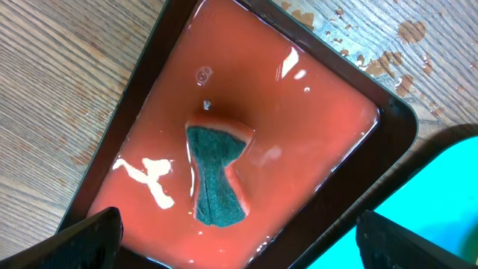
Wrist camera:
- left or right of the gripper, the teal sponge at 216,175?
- left
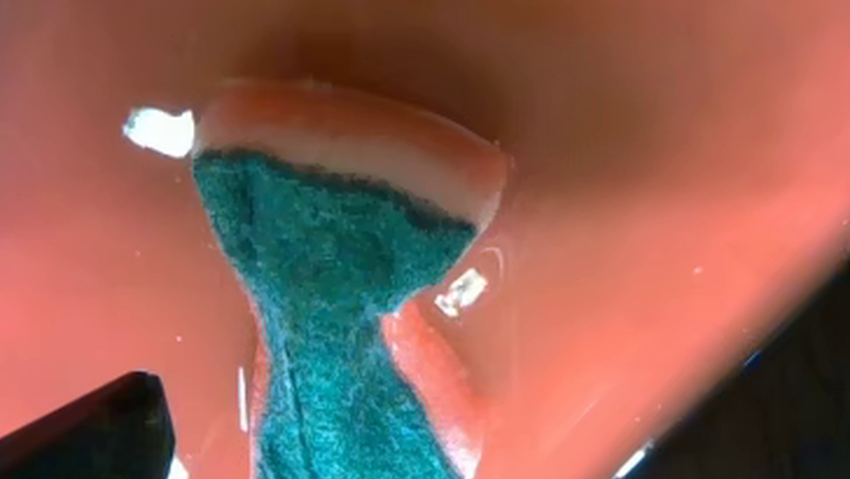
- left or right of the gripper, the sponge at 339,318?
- left
